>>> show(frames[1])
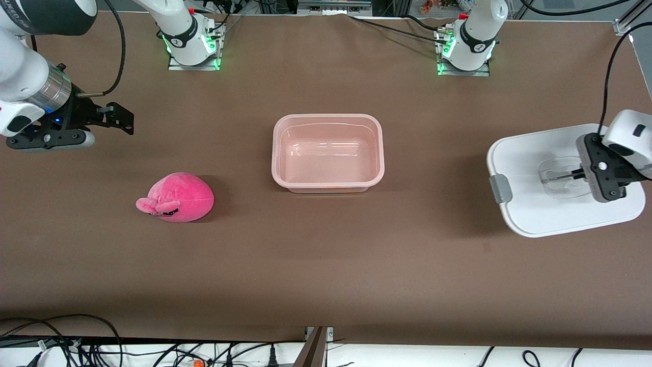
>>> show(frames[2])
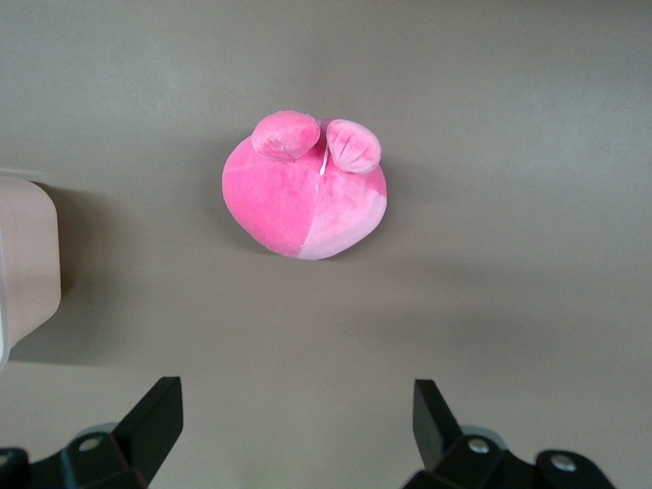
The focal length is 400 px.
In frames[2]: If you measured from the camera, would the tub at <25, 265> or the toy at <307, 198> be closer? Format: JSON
{"result": "toy"}
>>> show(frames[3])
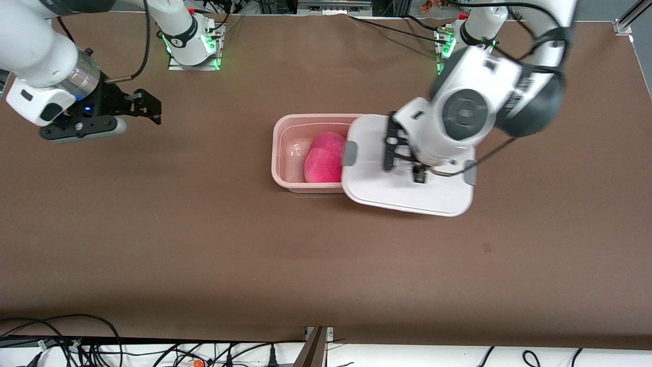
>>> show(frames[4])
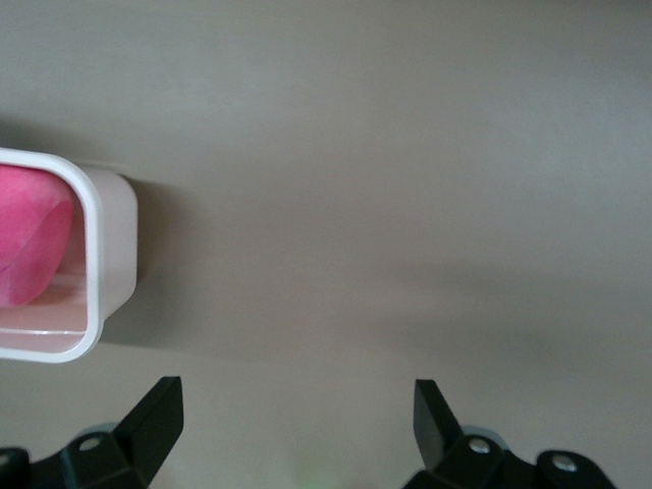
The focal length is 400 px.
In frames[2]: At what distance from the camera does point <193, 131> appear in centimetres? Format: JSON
{"result_cm": 49.8}
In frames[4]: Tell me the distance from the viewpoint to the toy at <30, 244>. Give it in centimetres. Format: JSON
{"result_cm": 45.5}
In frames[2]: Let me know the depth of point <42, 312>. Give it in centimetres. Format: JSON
{"result_cm": 48.3}
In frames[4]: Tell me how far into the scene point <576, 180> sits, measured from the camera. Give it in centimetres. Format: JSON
{"result_cm": 52.7}
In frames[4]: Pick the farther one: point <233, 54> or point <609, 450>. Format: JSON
{"result": "point <609, 450>"}
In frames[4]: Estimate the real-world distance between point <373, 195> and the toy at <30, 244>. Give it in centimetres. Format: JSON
{"result_cm": 42.3}
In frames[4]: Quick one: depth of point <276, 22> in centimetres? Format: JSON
{"result_cm": 49.6}
